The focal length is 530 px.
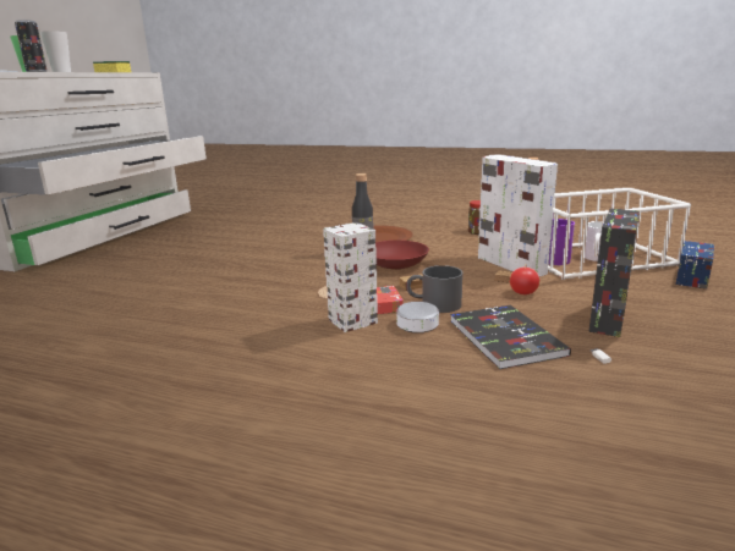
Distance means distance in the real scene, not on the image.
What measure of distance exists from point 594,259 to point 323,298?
0.746m

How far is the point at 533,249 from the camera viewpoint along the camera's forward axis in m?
1.278

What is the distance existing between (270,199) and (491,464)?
1.800 metres

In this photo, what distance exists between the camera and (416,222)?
6.064 feet

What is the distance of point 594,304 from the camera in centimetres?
100.2

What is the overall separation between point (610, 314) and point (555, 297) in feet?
0.658

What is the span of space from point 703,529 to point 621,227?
1.724ft

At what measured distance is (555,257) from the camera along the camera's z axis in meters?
1.385

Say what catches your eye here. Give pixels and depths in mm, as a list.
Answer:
- box [351, 275]: 1025 mm
- bowl [400, 252]: 1490 mm

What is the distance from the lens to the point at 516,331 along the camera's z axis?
100.2 cm

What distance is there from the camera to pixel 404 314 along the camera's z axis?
1.045 m

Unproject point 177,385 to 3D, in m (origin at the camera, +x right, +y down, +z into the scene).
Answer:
(-0.317, 0.184, 0.891)

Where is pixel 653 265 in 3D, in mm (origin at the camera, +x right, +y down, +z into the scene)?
(732, -25, 1338)

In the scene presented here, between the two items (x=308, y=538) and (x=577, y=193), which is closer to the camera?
(x=308, y=538)

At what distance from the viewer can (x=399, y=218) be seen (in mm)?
1921

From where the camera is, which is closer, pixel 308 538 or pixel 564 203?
pixel 308 538

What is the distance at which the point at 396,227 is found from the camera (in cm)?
174.1

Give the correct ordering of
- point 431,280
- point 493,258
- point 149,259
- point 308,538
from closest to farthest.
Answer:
point 308,538 → point 431,280 → point 493,258 → point 149,259
